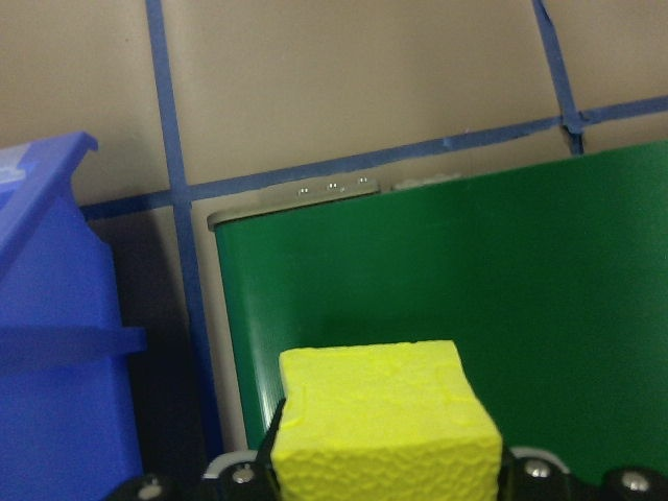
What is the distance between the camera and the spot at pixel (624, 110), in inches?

Depth: 11.6 in.

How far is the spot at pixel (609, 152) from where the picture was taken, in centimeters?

21.7 cm or so.

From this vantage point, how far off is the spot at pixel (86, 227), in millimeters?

Close to 245 mm.

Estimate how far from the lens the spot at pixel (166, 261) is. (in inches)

Estimated at 11.3 in.

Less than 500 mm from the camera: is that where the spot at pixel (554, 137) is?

yep

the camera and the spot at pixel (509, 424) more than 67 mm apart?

yep

